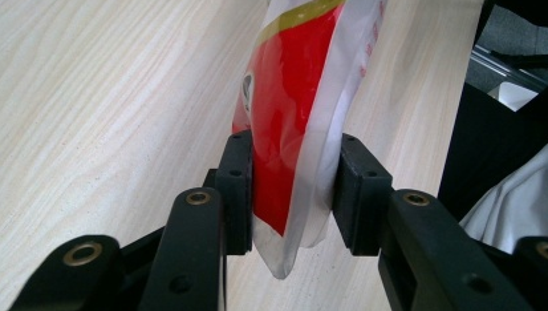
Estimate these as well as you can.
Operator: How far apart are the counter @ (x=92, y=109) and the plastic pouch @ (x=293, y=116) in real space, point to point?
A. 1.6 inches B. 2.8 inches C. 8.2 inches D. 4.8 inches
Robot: C. 8.2 inches
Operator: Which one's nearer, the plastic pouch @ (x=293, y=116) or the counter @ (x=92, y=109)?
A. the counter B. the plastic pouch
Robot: B. the plastic pouch
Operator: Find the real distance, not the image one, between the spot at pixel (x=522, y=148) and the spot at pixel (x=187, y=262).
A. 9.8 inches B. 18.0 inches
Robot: B. 18.0 inches
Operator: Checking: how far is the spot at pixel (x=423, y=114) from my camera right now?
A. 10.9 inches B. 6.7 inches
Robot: A. 10.9 inches
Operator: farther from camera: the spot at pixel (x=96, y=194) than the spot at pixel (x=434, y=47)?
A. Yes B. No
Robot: B. No
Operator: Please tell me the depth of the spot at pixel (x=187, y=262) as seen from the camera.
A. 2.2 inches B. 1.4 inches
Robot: A. 2.2 inches
